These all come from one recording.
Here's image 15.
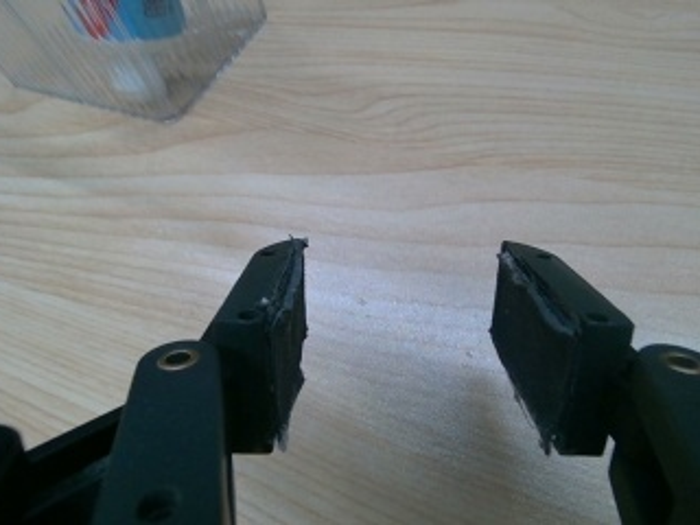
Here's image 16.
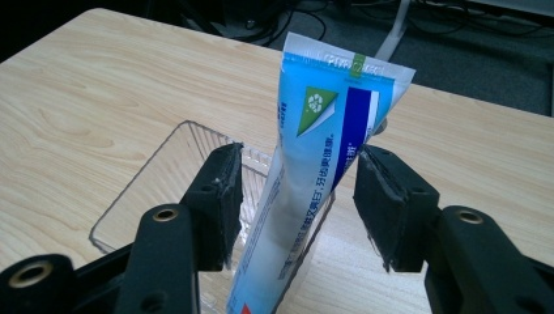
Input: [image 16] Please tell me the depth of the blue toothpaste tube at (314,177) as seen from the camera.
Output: The blue toothpaste tube at (314,177) has a depth from the camera of 0.104 metres.
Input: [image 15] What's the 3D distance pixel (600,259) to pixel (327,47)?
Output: Measured in 3D, the distance from pixel (600,259) to pixel (327,47) is 0.143 metres.
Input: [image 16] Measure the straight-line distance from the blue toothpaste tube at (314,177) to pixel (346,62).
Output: The straight-line distance between the blue toothpaste tube at (314,177) and pixel (346,62) is 0.042 metres.
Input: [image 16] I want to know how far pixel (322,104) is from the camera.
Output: The depth of pixel (322,104) is 0.097 metres.
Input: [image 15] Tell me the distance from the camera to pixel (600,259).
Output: The scene depth at pixel (600,259) is 0.135 metres.
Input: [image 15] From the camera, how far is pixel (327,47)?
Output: The estimated depth of pixel (327,47) from the camera is 0.206 metres.
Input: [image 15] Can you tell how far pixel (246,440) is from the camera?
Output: The picture puts pixel (246,440) at a depth of 0.079 metres.
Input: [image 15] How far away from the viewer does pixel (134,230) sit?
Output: Along the camera's viewing axis, pixel (134,230) is 0.166 metres out.
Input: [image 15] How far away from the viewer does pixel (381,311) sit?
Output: The picture puts pixel (381,311) at a depth of 0.137 metres.
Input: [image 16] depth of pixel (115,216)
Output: The camera sees pixel (115,216) at a depth of 0.163 metres.
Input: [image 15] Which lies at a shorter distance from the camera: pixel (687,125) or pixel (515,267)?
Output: In the comparison between pixel (687,125) and pixel (515,267), the closer to the camera is pixel (515,267).
